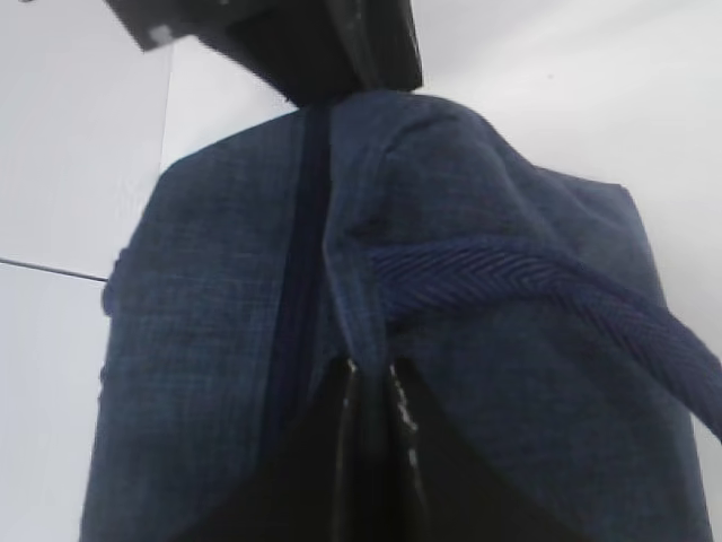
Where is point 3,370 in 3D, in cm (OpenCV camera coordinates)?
(-34.6, 11.1, 53.7)

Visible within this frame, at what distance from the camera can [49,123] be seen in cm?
53.4

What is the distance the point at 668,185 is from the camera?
9.52 inches

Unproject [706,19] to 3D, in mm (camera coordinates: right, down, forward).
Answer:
(153, -106, 250)

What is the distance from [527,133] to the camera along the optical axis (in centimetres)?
28.9

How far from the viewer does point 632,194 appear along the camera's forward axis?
250 millimetres

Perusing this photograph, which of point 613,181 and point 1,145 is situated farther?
point 1,145

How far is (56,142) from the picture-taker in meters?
0.536

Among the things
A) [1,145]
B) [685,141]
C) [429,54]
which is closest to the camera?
[685,141]

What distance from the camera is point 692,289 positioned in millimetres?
226

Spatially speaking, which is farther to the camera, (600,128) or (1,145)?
(1,145)

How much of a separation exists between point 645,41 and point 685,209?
87 millimetres

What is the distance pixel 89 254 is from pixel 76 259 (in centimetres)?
1.4

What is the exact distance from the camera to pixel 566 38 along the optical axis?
11.43 inches

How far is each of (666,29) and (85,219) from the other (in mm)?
508

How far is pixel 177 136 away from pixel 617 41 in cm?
36.7

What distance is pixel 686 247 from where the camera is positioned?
0.760ft

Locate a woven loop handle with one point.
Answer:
(542, 288)
